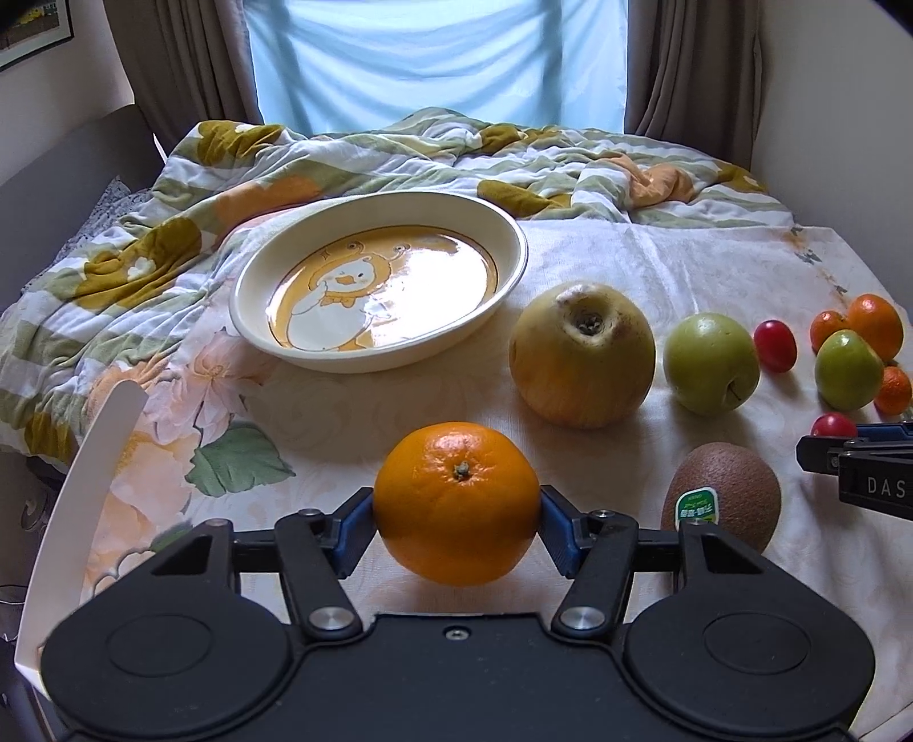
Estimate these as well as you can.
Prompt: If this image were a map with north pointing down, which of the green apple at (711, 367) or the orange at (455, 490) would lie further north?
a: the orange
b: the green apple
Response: a

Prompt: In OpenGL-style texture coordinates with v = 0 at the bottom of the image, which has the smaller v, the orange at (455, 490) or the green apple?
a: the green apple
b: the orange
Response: b

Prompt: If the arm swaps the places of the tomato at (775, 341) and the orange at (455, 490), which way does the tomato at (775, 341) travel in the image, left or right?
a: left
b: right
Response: a

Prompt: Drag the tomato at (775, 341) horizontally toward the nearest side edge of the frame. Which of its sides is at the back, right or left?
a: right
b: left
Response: b

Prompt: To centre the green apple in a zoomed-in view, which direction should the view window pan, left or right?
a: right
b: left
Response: a

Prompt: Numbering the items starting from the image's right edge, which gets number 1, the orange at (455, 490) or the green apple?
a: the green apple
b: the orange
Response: a

